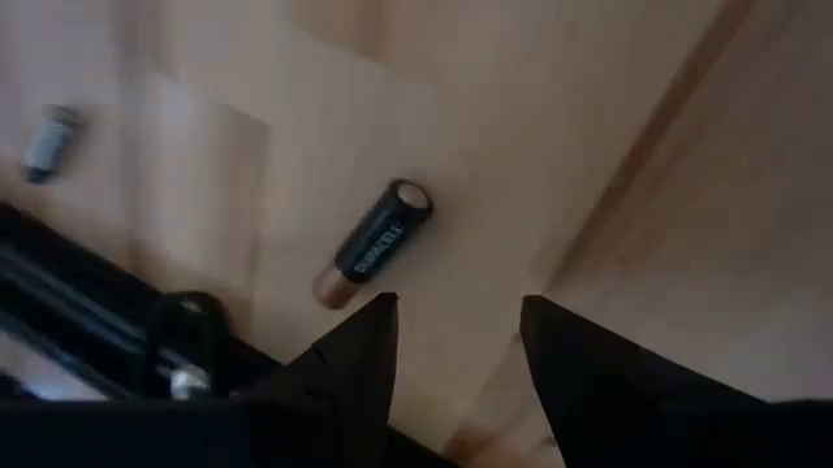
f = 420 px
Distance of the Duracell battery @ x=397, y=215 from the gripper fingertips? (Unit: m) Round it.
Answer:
0.03
